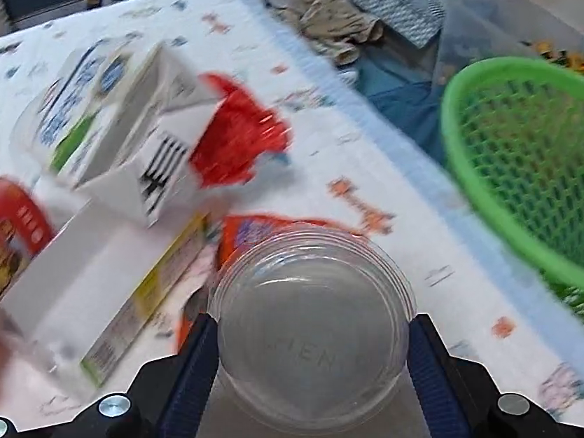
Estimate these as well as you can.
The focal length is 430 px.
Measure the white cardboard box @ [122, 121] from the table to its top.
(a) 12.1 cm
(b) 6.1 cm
a
